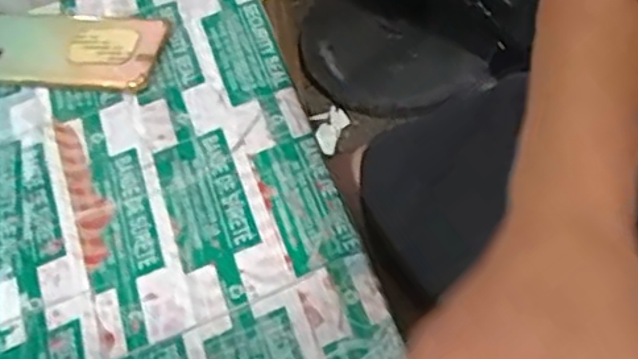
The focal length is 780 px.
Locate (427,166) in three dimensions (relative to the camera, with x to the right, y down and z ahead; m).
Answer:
(0.084, -0.010, 0.595)

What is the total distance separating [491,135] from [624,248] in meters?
0.291

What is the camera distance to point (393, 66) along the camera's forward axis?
4.750 ft

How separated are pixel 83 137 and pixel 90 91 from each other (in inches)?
1.55

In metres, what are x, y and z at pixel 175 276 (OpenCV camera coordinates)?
(-0.093, 0.062, 0.543)

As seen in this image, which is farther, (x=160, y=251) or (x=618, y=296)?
(x=160, y=251)

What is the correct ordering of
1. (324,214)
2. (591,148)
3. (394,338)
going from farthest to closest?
(324,214) > (394,338) > (591,148)

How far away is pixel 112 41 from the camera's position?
0.656 meters

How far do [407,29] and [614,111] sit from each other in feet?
3.902

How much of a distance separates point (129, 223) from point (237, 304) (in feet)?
0.347

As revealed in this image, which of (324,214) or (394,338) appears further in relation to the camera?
(324,214)

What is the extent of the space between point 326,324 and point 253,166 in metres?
0.135

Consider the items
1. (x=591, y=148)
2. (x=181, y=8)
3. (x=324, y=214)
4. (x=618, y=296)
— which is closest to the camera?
(x=618, y=296)

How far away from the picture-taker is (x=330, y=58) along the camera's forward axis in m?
1.506

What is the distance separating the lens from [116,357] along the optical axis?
52.3 cm

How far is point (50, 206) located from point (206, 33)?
18.1 cm

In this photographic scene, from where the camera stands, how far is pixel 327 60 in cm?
150.8

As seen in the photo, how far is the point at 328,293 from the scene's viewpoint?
519 mm

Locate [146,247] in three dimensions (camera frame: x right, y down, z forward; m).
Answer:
(-0.116, 0.044, 0.561)

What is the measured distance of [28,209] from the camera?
594 mm

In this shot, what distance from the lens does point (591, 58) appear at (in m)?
0.325

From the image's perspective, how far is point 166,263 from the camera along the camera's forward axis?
55.1 cm
